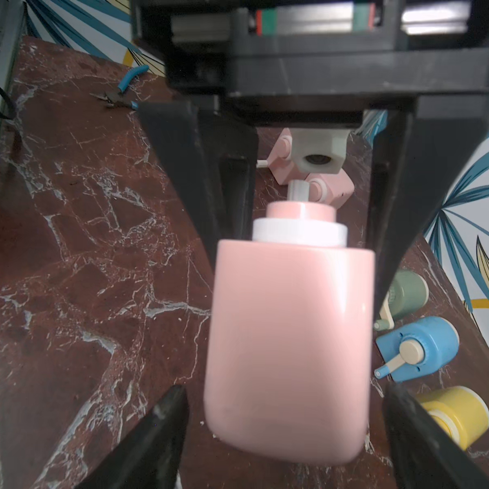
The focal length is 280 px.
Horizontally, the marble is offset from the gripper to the left.
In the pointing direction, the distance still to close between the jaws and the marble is 0.13m.
